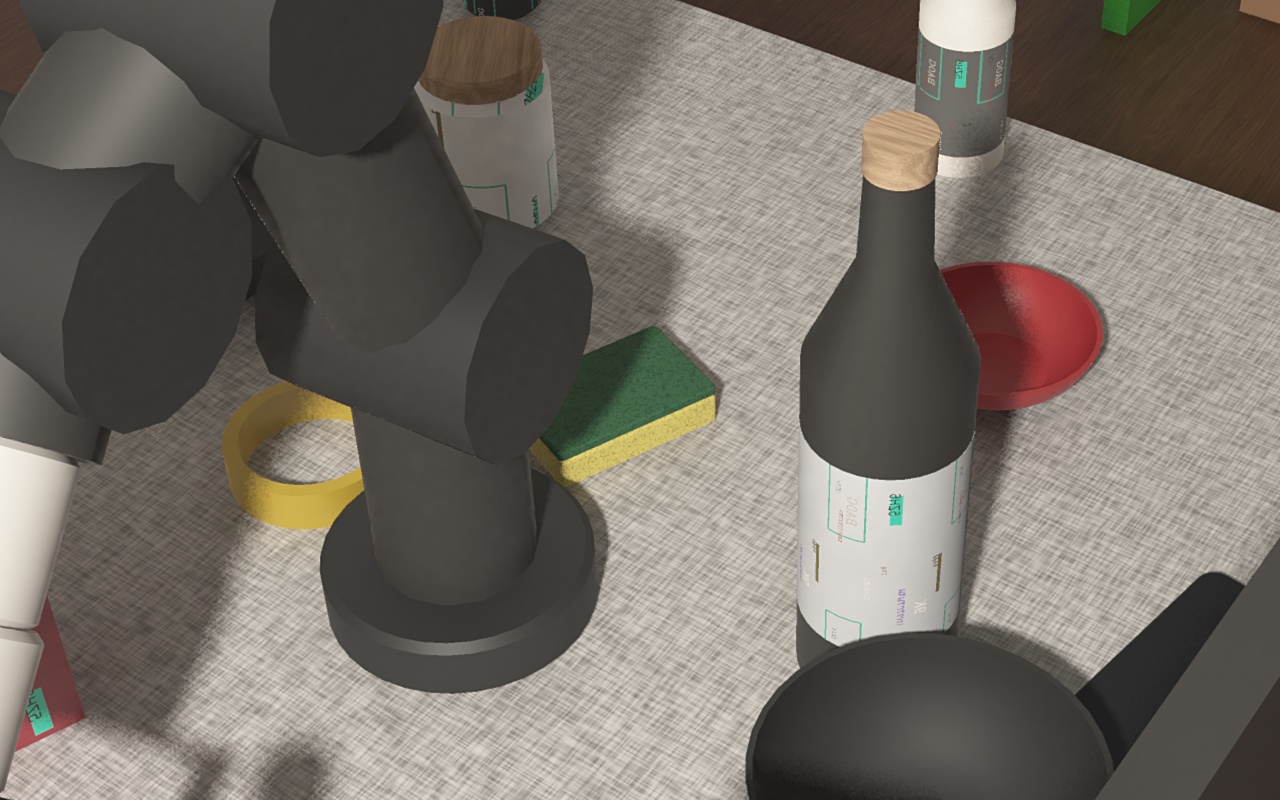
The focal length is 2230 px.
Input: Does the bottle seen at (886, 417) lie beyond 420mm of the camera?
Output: Yes
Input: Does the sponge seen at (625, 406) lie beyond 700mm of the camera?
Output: Yes
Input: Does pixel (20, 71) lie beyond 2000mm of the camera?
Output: Yes
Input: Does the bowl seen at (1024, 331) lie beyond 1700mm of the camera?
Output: No
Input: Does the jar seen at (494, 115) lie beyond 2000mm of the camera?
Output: No
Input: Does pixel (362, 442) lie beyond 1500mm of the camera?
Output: No
